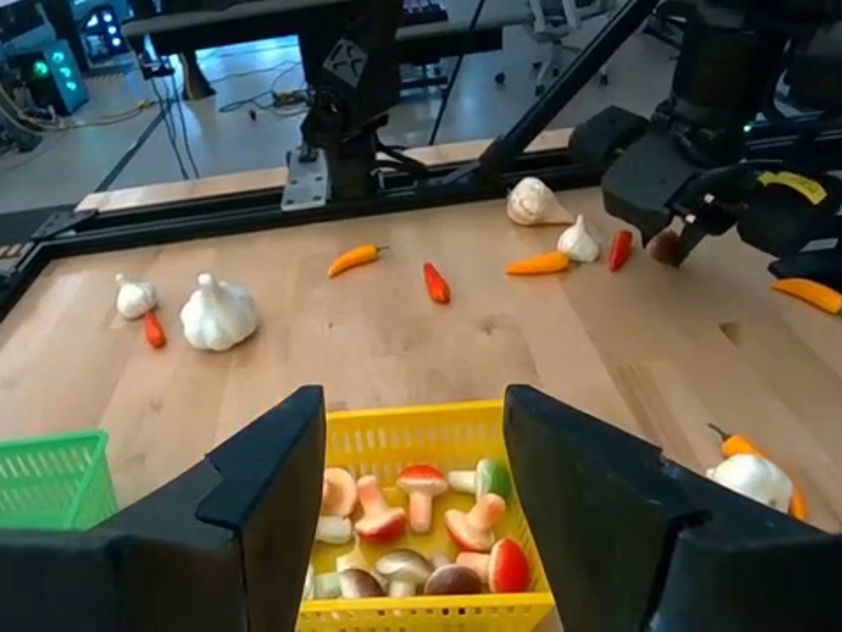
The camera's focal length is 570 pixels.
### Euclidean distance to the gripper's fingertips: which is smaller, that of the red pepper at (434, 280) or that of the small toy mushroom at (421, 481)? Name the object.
The small toy mushroom.

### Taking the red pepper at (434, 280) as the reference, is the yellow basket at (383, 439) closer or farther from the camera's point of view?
Closer.

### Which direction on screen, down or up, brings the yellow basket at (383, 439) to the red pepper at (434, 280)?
Up.

